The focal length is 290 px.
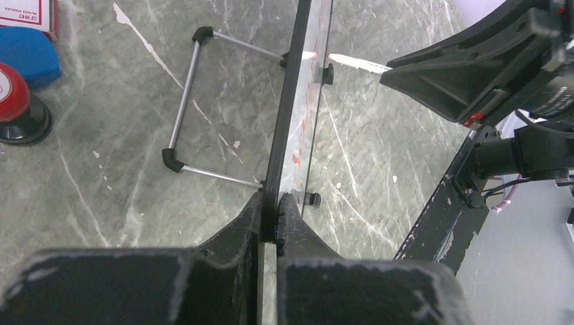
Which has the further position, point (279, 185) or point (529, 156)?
point (529, 156)

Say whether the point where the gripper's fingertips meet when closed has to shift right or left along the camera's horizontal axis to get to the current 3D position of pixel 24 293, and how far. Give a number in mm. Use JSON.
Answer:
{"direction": "left", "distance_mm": 24}

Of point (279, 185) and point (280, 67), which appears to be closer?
point (279, 185)

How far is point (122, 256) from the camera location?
37mm

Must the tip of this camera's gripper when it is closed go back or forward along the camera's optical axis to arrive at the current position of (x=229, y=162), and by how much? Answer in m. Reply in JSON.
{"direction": "forward", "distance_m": 0.157}

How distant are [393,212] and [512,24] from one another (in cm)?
26.8

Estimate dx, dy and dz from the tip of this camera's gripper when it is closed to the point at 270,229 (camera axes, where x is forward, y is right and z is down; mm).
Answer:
(-52, 1, 4)

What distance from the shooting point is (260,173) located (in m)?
0.32

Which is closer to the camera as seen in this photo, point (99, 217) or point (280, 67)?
point (99, 217)

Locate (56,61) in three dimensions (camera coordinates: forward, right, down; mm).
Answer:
(228, -181, -81)

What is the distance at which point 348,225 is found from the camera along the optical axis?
37.0 cm

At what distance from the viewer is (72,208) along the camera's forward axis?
9.19 inches

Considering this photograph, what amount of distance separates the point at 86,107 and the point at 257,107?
0.16 metres

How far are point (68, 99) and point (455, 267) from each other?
1.781 ft

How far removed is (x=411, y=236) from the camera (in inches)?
16.62

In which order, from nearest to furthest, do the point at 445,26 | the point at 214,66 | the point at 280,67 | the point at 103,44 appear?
the point at 103,44
the point at 214,66
the point at 280,67
the point at 445,26

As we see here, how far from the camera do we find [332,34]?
410 millimetres

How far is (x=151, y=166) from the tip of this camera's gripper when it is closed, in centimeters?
16.8

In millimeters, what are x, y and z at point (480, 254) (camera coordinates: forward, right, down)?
(496, 333, 155)

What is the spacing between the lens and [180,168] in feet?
0.90

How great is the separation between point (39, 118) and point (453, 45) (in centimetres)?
33.7

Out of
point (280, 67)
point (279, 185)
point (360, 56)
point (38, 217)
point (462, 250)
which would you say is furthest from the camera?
point (462, 250)

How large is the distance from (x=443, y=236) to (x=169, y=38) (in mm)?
466

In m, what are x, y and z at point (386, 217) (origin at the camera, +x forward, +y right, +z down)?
(0.406, 0.140, 0.073)

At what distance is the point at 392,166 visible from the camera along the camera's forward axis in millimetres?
428

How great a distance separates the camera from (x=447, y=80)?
0.25 m

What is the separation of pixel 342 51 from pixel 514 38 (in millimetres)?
244
